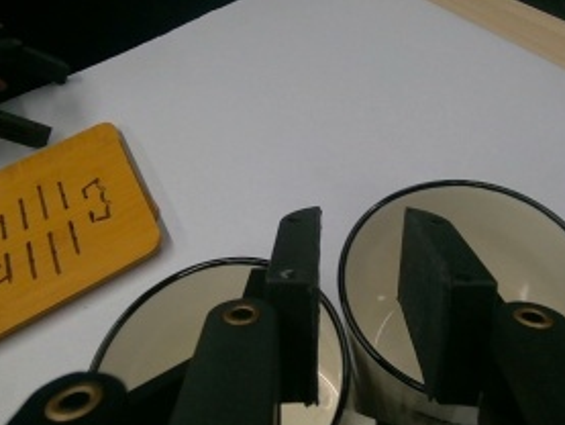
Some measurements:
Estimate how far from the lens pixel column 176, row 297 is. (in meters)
0.17 metres
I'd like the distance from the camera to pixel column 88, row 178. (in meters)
0.35 metres
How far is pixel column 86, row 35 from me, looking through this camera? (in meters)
0.54 metres
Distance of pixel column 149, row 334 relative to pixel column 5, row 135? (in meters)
0.30 metres
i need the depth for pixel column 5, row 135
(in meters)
0.39 metres
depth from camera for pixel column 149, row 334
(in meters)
0.17 metres
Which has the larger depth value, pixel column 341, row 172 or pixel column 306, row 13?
Pixel column 306, row 13
